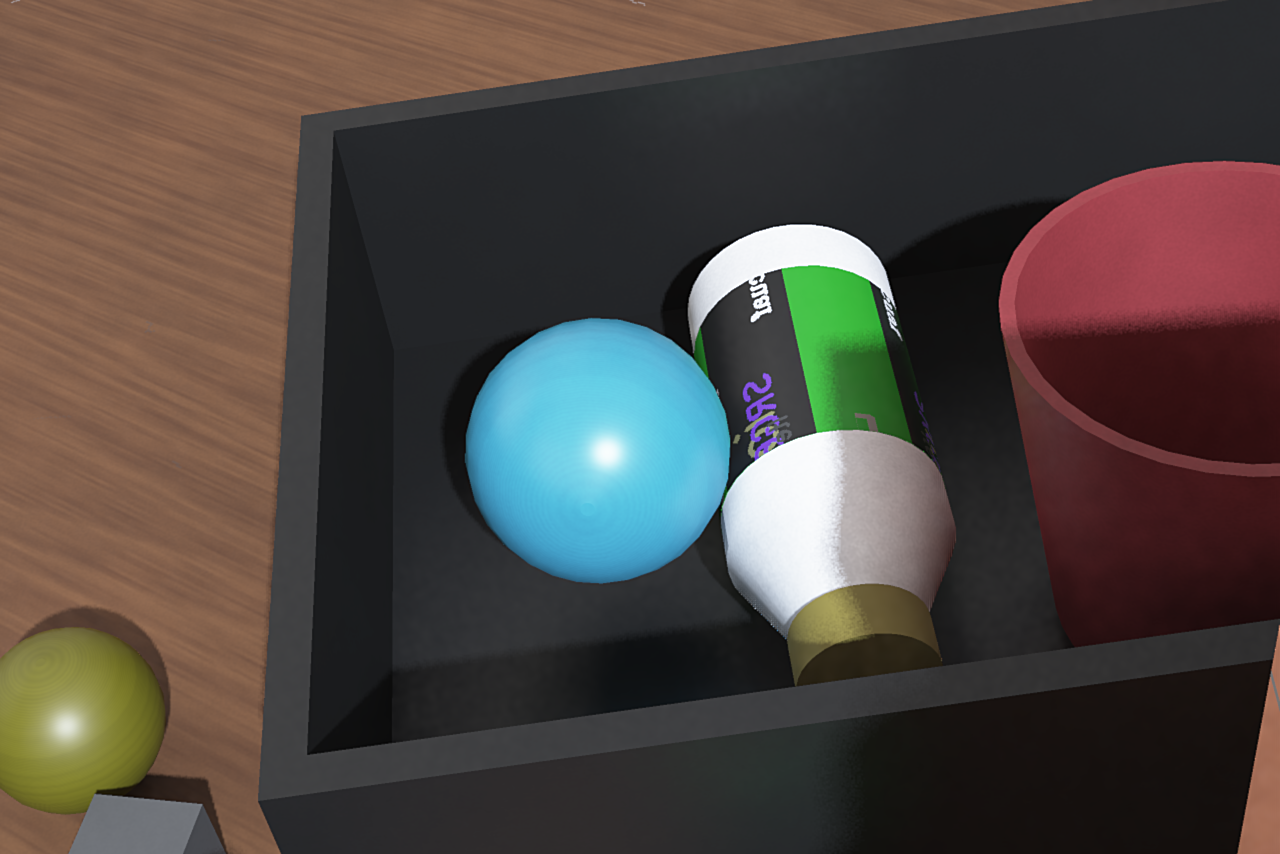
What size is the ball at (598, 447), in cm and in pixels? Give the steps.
True size ~ 5.5 cm
Edges: (598, 319), (598, 582)
Size in pixels = 582 - 319 = 263 px
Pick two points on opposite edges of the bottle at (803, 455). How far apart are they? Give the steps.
True size ~ 4.4 cm
Edges: (729, 467), (930, 435)
Size in pixels = sqrt((930 - 729)**2 + (467 - 435)**2) = 204 px
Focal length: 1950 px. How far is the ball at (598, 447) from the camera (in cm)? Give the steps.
Depth = focal length * true size / size in pixels = 1950 * 5.5 / 263 = 40.8 cm
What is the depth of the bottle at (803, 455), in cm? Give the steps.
Depth = focal length * true size / size in pixels = 1950 * 4.4 / 204 = 42.1 cm
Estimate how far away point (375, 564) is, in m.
0.44
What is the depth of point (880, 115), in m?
0.48
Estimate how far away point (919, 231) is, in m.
0.51
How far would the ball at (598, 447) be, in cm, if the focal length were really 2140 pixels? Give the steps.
Depth = focal length * true size / size in pixels = 2140 * 5.5 / 263 = 44.8 cm
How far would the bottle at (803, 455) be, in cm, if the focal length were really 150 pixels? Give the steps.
Depth = focal length * true size / size in pixels = 150 * 4.4 / 204 = 3.2 cm
